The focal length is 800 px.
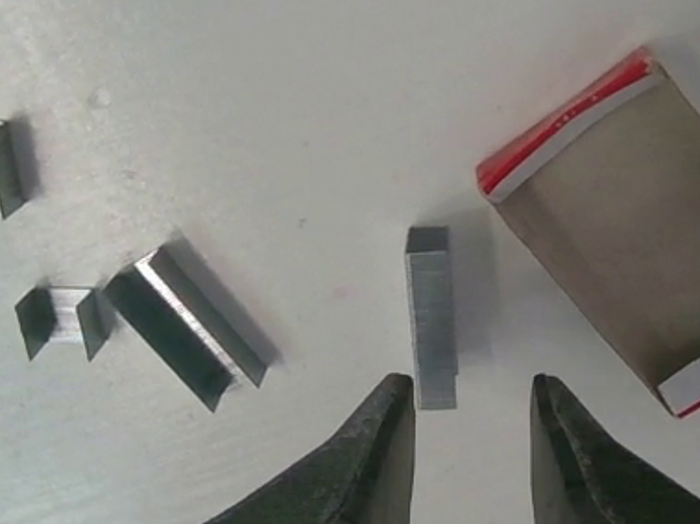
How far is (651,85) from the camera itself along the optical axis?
0.136m

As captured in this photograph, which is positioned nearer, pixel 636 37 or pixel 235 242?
pixel 636 37

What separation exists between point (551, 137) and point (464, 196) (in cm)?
2.2

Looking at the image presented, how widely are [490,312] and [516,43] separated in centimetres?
5.5

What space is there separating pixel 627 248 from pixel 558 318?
0.021 meters

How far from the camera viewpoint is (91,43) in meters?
0.149

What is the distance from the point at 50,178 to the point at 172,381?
0.160 ft

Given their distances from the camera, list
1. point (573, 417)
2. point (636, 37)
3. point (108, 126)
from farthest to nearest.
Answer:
point (108, 126) > point (636, 37) > point (573, 417)

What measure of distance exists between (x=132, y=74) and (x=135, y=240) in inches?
1.30

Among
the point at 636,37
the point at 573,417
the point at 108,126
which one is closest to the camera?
the point at 573,417

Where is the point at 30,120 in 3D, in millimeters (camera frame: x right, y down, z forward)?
(-57, -26, 158)

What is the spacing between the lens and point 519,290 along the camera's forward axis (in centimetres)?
16.0

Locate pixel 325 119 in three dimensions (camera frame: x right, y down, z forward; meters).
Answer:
(-0.004, -0.026, 0.150)

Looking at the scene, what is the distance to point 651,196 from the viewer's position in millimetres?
146

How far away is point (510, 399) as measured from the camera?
172 millimetres

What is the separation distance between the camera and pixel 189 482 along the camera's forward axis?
0.193m

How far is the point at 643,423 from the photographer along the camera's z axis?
17.1 centimetres

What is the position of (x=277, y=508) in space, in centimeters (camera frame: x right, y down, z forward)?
(-0.7, 2.6, 8.5)

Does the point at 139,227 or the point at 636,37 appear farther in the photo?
the point at 139,227

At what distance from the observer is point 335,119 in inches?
5.88

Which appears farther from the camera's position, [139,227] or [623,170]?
[139,227]

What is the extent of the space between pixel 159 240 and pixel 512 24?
80 millimetres

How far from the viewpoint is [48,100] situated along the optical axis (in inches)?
6.12
